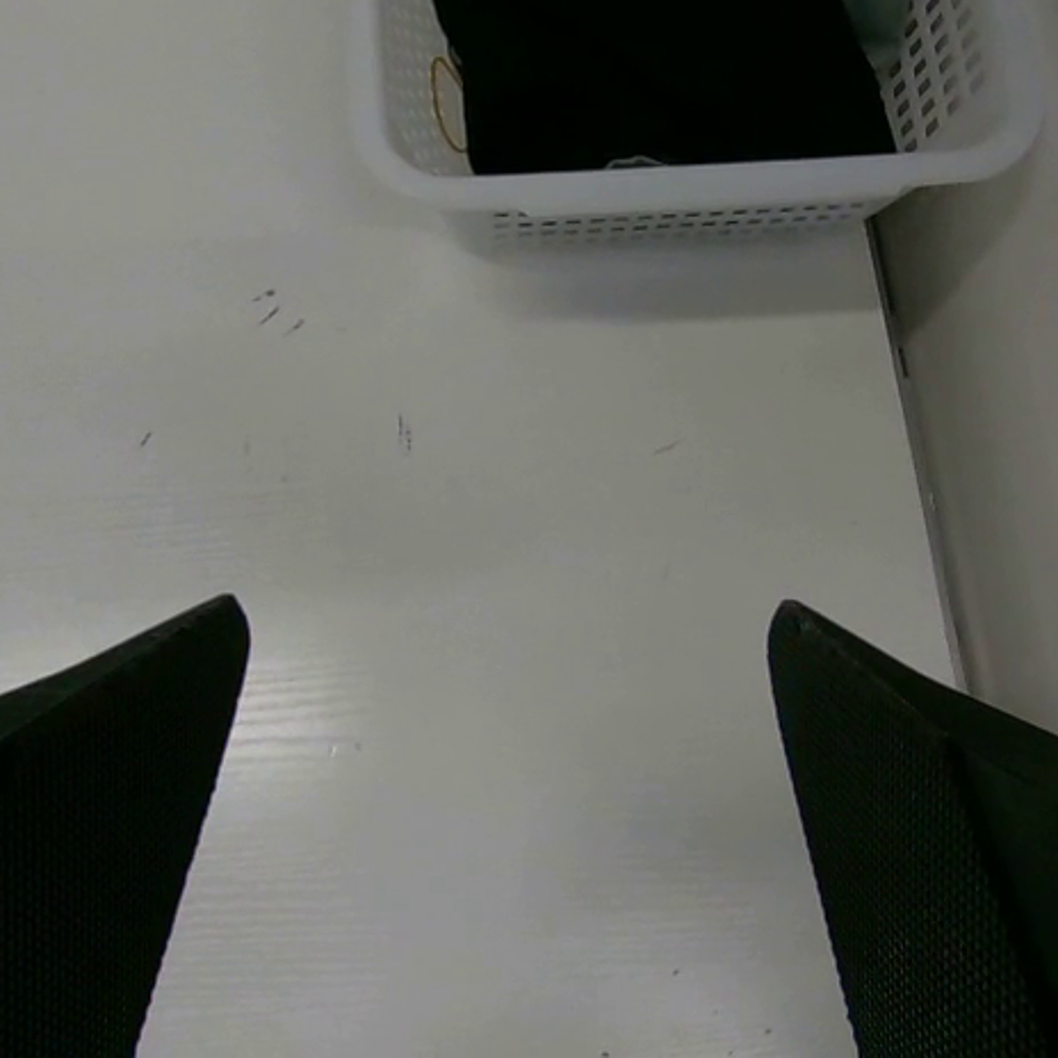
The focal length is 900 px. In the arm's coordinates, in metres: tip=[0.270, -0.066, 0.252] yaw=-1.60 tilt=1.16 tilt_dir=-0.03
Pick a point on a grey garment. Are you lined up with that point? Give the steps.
Grey garment: pixel (881, 14)
Going straight down, the gripper lands at: (521, 709)
Offset right in the picture ≈ 0.163 m
Offset up in the picture ≈ 0.313 m
Picture right, in the arm's axes = (cos(yaw), sin(yaw)) = (cos(-1.60), sin(-1.60)) = (-0.029, -1.000)
Picture up, in the arm's axes = (-sin(yaw), cos(yaw)) = (1.000, -0.029)
Move = offset right * picture right + offset up * picture up = 0.163 * (-0.029, -1.000) + 0.313 * (1.000, -0.029) = (0.308, -0.172) m
Goal = tip + move = (0.270, -0.066) + (0.308, -0.172) = (0.578, -0.238) m
Length of the move = sqrt(0.308^2 + (-0.172)^2) = 0.353 m
Lined up (within 0.02 m)? 0.353 >= 0.02, so no
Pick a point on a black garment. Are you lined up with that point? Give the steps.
Black garment: pixel (593, 64)
Going straight down, the gripper lands at: (521, 709)
Offset right in the picture ≈ 0.029 m
Offset up in the picture ≈ 0.274 m
Picture right, in the arm's axes = (cos(yaw), sin(yaw)) = (cos(-1.60), sin(-1.60)) = (-0.029, -1.000)
Picture up, in the arm's axes = (-sin(yaw), cos(yaw)) = (1.000, -0.029)
Move = offset right * picture right + offset up * picture up = 0.029 * (-0.029, -1.000) + 0.274 * (1.000, -0.029) = (0.273, -0.037) m
Goal = tip + move = (0.270, -0.066) + (0.273, -0.037) = (0.543, -0.103) m
Length of the move = sqrt(0.273^2 + (-0.037)^2) = 0.275 m
Lined up (within 0.02 m)? 0.275 >= 0.02, so no
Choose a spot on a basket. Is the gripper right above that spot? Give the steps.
Basket: pixel (963, 99)
Going straight down, the gripper lands at: (521, 709)
Offset right in the picture ≈ 0.182 m
Offset up in the picture ≈ 0.244 m
Picture right, in the arm's axes = (cos(yaw), sin(yaw)) = (cos(-1.60), sin(-1.60)) = (-0.029, -1.000)
Picture up, in the arm's axes = (-sin(yaw), cos(yaw)) = (1.000, -0.029)
Move = offset right * picture right + offset up * picture up = 0.182 * (-0.029, -1.000) + 0.244 * (1.000, -0.029) = (0.239, -0.189) m
Goal = tip + move = (0.270, -0.066) + (0.239, -0.189) = (0.509, -0.255) m
Length of the move = sqrt(0.239^2 + (-0.189)^2) = 0.305 m
Lined up (within 0.02 m)? 0.305 >= 0.02, so no
